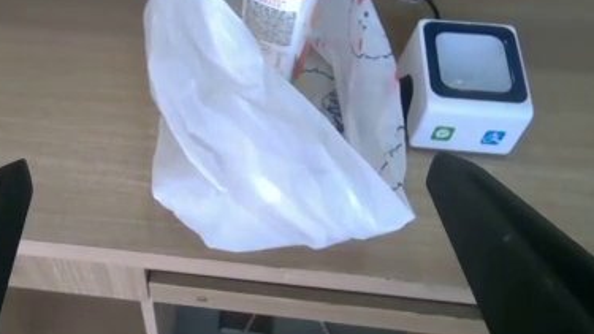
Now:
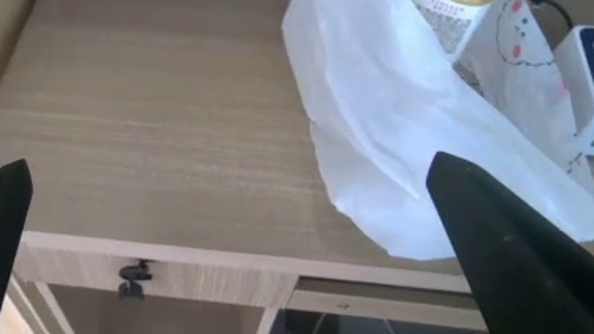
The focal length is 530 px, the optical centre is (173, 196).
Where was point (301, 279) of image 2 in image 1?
[149, 272]
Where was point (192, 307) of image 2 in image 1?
[118, 303]
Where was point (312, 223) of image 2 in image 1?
[142, 215]
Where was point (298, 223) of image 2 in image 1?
[128, 215]
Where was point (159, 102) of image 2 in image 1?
[16, 96]
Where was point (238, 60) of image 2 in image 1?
[103, 55]
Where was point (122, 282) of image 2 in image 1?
out of view
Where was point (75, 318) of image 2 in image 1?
out of view
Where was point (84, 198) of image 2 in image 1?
out of view
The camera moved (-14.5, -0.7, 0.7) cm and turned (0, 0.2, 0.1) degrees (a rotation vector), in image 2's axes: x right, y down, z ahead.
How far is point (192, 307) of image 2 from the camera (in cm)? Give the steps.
Match in image 1: (118, 303)
Lens distortion: small
With the camera's turn undone = (118, 303) rotated by (0, -0.2, -0.1) degrees = (116, 303)
Shift in x = 116 - 192 = -76 px
Pixels from centre = 116 - 173 = -57 px
Depth = (focal length * move right - pixels from centre * move ahead) / shift = (530 * (-14.5) - (-57) * 0.7) / (-76) = (-7685 - (-39.9)) / (-76) = -7645.1 / (-76) = 100.6 cm
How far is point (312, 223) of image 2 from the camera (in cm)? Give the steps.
Match in image 1: (142, 215)
Lens distortion: small
With the camera's turn undone = (142, 215) rotated by (0, -0.2, -0.1) degrees = (140, 215)
Shift in x = 140 - 312 = -172 px
Pixels from centre = 140 - 173 = -33 px
Depth = (focal length * move right - pixels from centre * move ahead) / shift = (530 * (-14.5) - (-33) * 0.7) / (-172) = (-7685 - (-23.1)) / (-172) = -7661.9 / (-172) = 44.5 cm
